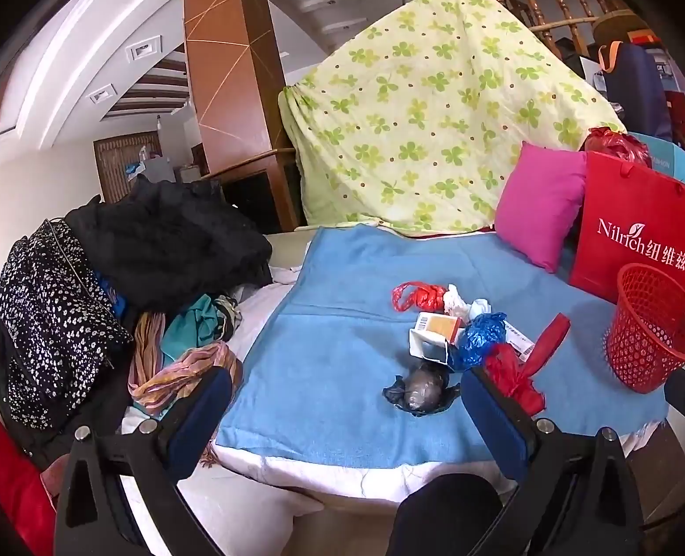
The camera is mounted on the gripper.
I'd like the distance from the camera to the spot at pixel (x=422, y=169).
(A) 1967 mm (B) 645 mm (C) 1126 mm
(C)
what is distance of the spot at pixel (x=376, y=457) to the camera
(A) 301 mm (B) 436 mm
(A)
Guess how far the spot at pixel (x=221, y=165) is from the lens.
(A) 1164 mm (B) 713 mm
(A)
Hey, which is nearer the camera, the spot at pixel (x=371, y=207) or the spot at pixel (x=388, y=385)?
(A) the spot at pixel (x=371, y=207) (B) the spot at pixel (x=388, y=385)
(B)
What's the distance between the spot at pixel (x=218, y=234) and the spot at pixel (x=388, y=385)?
(A) 326 mm (B) 1113 mm (C) 2055 mm (D) 603 mm
(D)
Tell me if the spot at pixel (x=184, y=261) is nearer to the camera than 1500 mm.
(A) No (B) Yes
(B)
